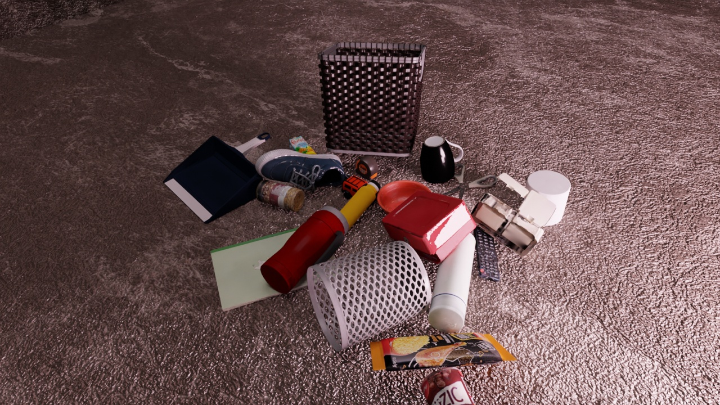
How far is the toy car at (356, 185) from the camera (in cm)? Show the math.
Endpoints: (342, 191), (378, 182)
True size ≈ 9.0 cm
Size in the image = √((378 − 342)² + (191 − 182)²) = 37 px
Focal length ≈ 520 px
Depth = focal length × true size ÷ size in the image = 520 × 9.0 ÷ 37 = 126.5 cm
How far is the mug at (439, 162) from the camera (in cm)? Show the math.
Endpoints: (441, 136), (441, 183)
True size ≈ 11.7 cm
Size in the image = 183 − 136 = 47 px
Depth = focal length × true size ÷ size in the image = 520 × 11.7 ÷ 47 = 129.4 cm
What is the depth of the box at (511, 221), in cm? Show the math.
Endpoints: (484, 194), (543, 233)
True size ≈ 14.4 cm
Size in the image = √((543 − 484)² + (233 − 194)²) = 71 px
Depth = focal length × true size ÷ size in the image = 520 × 14.4 ÷ 71 = 105.5 cm
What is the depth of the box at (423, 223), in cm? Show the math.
Endpoints: (413, 248), (462, 199)
True size ≈ 14.3 cm
Size in the image = √((462 − 413)² + (248 − 199)²) = 69 px
Depth = focal length × true size ÷ size in the image = 520 × 14.3 ÷ 69 = 107.8 cm
